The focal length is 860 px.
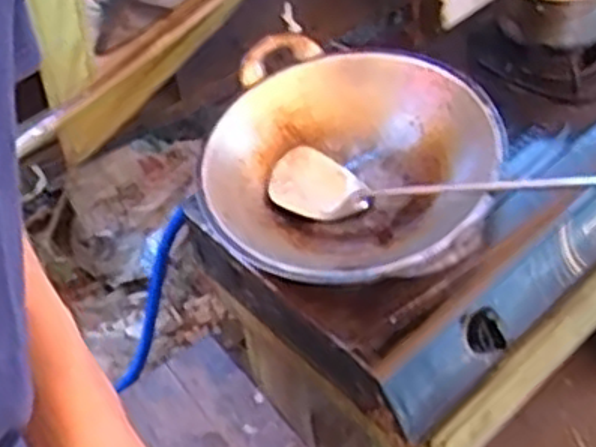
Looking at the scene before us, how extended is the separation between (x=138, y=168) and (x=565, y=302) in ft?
3.043

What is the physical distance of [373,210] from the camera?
978 millimetres

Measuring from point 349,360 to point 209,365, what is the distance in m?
0.237

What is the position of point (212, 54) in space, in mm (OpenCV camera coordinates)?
(-169, -335, 1679)

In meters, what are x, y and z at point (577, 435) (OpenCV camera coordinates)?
(0.459, 0.343, 1.452)

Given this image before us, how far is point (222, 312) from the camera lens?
1.652 metres

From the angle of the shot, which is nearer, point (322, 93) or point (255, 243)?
point (255, 243)

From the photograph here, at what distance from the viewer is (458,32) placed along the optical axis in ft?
3.962

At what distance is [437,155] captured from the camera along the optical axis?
0.998 metres

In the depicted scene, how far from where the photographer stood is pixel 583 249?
100.1 centimetres

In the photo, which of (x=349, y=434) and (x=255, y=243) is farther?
(x=349, y=434)

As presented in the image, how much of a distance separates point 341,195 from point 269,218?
0.300 ft

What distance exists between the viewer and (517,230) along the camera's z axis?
3.178 ft

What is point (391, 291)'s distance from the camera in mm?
898

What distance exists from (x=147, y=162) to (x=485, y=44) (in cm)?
77.0

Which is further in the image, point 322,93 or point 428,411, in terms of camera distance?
point 322,93

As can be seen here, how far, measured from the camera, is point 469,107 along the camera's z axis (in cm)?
97.4

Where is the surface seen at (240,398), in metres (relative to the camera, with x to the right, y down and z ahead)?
(-0.064, 0.197, 1.031)

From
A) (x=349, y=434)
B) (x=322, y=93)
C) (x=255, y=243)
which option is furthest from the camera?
(x=349, y=434)

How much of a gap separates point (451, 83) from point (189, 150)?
0.817m

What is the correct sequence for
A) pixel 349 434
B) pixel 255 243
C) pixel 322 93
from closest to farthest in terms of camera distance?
pixel 255 243
pixel 322 93
pixel 349 434

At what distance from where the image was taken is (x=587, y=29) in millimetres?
1090

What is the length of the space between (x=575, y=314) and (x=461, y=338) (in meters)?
0.211
